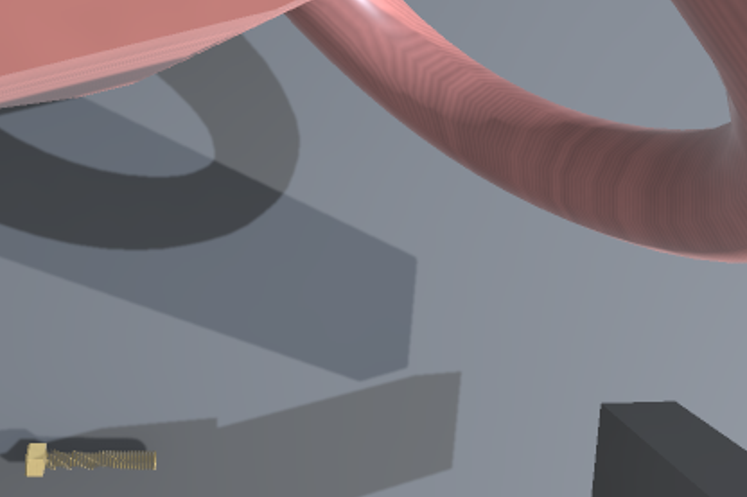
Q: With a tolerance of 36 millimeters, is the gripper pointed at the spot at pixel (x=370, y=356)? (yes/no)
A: yes
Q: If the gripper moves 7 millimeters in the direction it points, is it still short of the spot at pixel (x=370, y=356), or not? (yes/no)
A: yes
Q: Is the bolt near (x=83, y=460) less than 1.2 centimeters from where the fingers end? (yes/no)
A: no
